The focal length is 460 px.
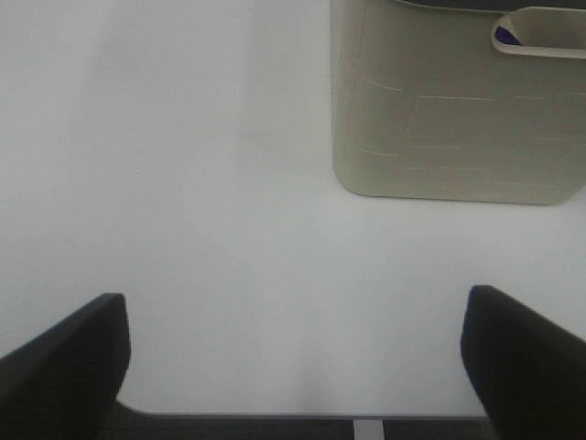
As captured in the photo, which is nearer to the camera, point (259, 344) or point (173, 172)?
point (259, 344)

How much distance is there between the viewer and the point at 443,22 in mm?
246

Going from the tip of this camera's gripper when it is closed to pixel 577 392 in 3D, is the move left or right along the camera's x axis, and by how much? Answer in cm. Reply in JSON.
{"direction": "right", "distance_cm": 4.7}

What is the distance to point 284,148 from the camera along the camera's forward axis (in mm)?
436

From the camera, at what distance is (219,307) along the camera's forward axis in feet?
1.13

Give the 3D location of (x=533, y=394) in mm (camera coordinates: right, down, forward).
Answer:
(47, 37, 91)

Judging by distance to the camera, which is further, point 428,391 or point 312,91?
point 312,91

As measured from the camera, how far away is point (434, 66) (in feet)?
0.89

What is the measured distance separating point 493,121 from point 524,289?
140mm

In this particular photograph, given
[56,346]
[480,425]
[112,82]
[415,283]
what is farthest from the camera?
[112,82]

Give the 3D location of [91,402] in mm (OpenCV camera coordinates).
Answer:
(-43, 43, 99)

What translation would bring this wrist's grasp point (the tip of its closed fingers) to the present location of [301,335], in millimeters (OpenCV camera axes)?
(6, 65, 215)

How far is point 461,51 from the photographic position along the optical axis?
26.2cm

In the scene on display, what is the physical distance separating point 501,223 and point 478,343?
12.31 inches

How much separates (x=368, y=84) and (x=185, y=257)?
194 mm

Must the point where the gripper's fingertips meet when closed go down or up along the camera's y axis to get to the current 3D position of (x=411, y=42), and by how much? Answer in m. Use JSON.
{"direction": "up", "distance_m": 0.123}

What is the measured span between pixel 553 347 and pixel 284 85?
1.412 ft

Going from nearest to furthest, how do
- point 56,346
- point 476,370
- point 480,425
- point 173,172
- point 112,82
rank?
point 56,346, point 476,370, point 480,425, point 173,172, point 112,82

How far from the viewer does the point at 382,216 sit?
1.296ft

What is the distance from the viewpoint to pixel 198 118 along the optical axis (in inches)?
17.86

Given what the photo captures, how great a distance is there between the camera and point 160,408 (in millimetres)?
306

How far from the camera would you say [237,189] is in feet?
1.34

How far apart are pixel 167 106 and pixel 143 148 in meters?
0.06

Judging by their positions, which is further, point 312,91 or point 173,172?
point 312,91

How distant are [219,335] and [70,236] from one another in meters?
0.15

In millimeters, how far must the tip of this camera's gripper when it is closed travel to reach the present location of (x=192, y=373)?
227

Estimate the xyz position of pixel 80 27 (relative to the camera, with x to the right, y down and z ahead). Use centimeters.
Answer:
(-24.1, -20.1, 52.4)
